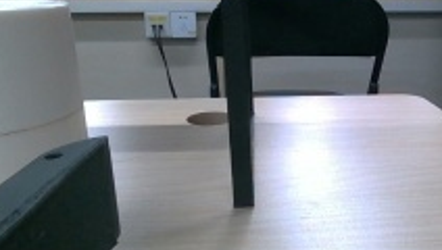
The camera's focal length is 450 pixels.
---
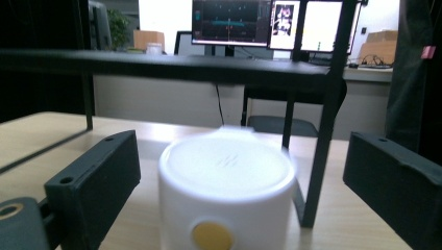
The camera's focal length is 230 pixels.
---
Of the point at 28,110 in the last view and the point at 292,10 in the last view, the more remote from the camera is the point at 292,10 in the last view.
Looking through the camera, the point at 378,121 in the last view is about 1388 millimetres away.
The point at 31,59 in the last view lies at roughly 244 millimetres from the camera.
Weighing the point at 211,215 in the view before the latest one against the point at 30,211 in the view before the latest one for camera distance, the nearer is the point at 30,211 in the view before the latest one.
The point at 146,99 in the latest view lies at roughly 1597 millimetres from the camera.
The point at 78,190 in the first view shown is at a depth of 84 millimetres.
